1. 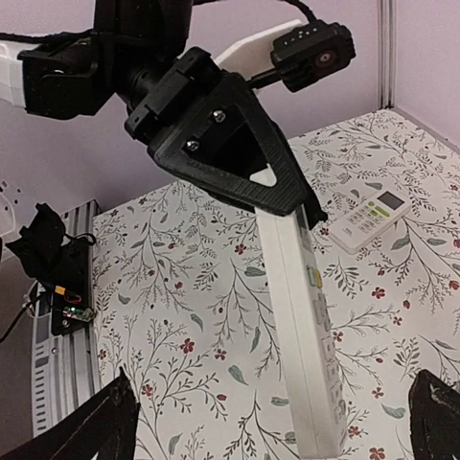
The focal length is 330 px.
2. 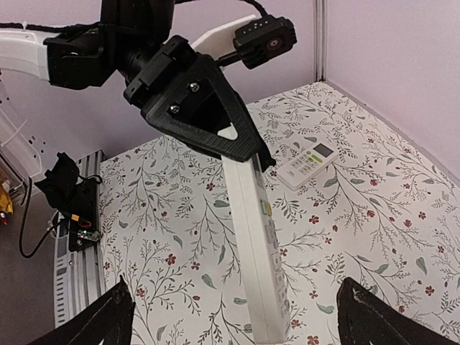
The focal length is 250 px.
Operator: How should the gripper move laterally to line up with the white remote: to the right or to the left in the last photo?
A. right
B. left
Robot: A
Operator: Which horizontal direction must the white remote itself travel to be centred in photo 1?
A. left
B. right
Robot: A
